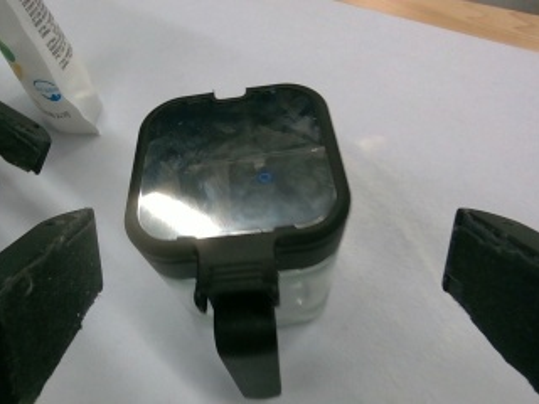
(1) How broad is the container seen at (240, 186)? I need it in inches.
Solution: 2.7
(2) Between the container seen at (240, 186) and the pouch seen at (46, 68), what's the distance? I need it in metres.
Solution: 0.180
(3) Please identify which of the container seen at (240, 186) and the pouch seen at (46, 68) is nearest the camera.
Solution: container
